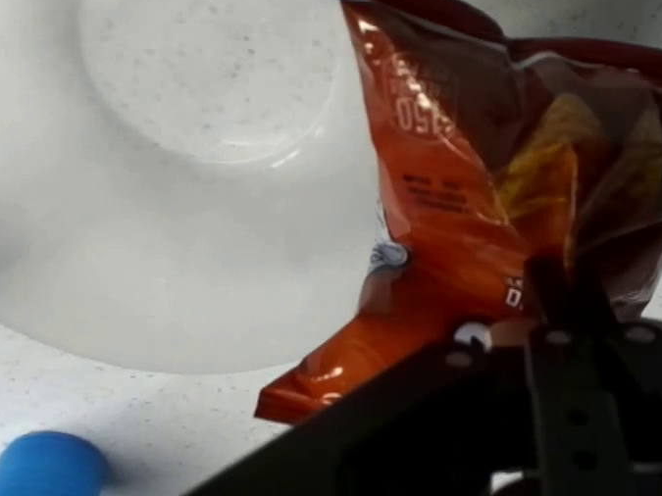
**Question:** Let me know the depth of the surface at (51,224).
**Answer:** 12.0 inches

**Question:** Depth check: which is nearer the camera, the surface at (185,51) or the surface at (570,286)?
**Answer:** the surface at (570,286)

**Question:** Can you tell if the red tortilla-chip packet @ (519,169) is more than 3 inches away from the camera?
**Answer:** yes

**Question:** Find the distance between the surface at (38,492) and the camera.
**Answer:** 16.5 inches

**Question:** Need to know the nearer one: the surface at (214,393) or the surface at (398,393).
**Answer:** the surface at (398,393)

